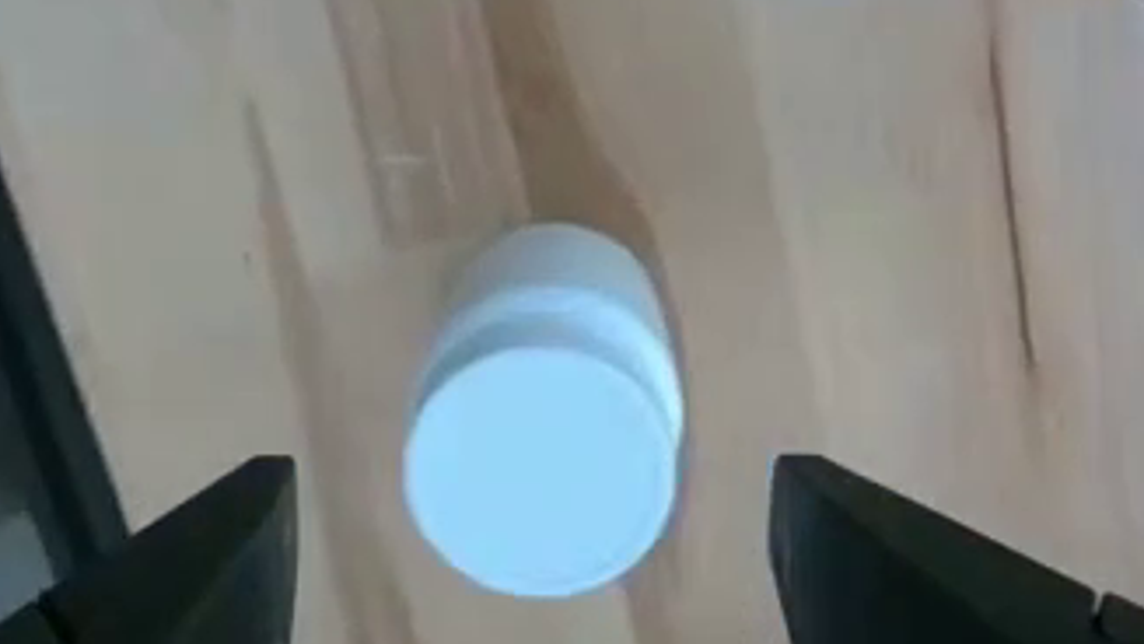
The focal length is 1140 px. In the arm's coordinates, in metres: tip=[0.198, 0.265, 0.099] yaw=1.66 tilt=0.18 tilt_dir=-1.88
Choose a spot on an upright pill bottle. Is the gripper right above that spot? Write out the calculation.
Upright pill bottle: pixel (540, 414)
Going straight down, the gripper lands at: (586, 385)
Offset right in the picture ≈ -0.005 m
Offset up in the picture ≈ -0.004 m
Picture right, in the arm's axes = (cos(yaw), sin(yaw)) = (cos(1.66), sin(1.66)) = (-0.089, 0.996)
Picture up, in the arm's axes = (-sin(yaw), cos(yaw)) = (-0.996, -0.089)
Move = offset right × picture right + offset up × picture up = -0.005 × (-0.089, 0.996) + (-0.004) × (-0.996, -0.089) = (0.004, -0.005) m
Target = tip + move = (0.198, 0.265) + (0.004, -0.005) = (0.202, 0.260) m
Distance to move = √(0.004² + (-0.005)²) = 0.006 m
Lined up (within 0.02 m)? 0.006 < 0.02, so yes
